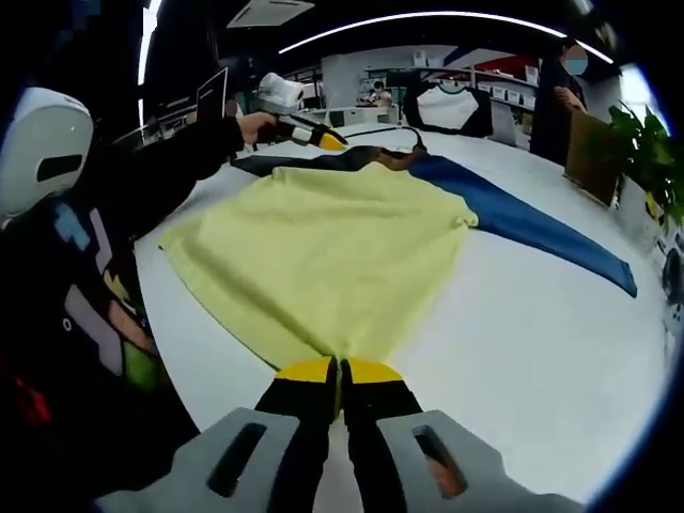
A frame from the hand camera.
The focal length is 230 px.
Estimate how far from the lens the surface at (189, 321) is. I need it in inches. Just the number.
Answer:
6.0
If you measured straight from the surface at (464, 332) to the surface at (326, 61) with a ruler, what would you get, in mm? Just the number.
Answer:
7276
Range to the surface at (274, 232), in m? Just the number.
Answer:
0.232
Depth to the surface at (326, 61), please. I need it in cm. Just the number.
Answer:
470.3
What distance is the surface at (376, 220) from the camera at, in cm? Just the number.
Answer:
23.5
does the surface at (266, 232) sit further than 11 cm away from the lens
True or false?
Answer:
true
